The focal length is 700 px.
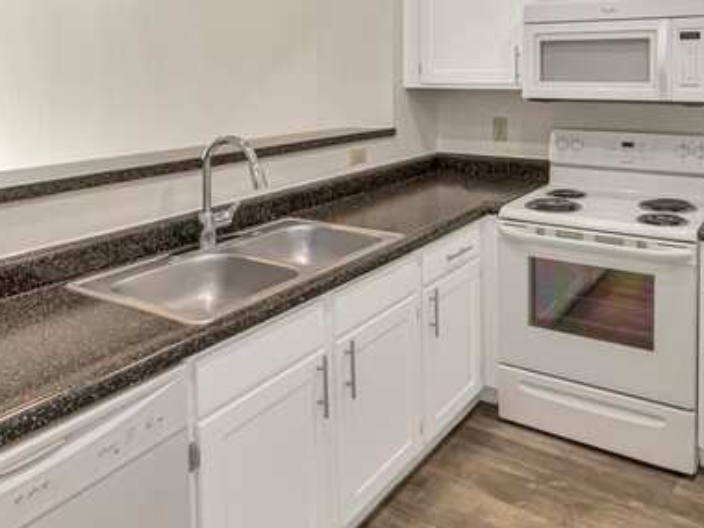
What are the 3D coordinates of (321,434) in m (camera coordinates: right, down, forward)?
(-0.08, 0.47, 1.96)

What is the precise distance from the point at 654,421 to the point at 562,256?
68 cm

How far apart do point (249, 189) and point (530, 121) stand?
59.3 inches

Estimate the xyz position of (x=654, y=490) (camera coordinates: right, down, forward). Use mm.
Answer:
(1060, 790, 2401)

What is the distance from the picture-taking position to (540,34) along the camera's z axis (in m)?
2.75

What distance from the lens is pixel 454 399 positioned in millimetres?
2711

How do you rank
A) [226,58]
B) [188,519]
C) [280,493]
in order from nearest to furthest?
[188,519] < [280,493] < [226,58]

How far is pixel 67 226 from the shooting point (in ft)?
6.48

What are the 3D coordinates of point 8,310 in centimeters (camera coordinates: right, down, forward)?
(-79, 11, 172)

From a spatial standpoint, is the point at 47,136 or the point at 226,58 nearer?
the point at 226,58

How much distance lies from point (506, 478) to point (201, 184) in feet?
4.86

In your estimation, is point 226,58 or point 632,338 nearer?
point 632,338

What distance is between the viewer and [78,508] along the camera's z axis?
4.26 feet

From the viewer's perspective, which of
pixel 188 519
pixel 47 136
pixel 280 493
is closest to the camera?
pixel 188 519

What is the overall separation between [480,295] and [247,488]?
4.66ft

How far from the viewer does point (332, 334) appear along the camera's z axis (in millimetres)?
1969

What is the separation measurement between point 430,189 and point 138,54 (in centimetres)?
265

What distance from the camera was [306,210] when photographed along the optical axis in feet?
9.12

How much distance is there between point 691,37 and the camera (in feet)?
7.89

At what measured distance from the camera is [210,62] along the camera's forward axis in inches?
175

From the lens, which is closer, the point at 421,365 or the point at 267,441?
the point at 267,441

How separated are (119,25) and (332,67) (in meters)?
2.15

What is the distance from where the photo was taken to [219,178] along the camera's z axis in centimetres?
243
